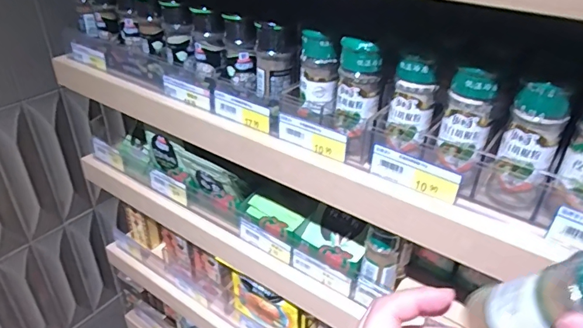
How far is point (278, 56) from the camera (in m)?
0.426
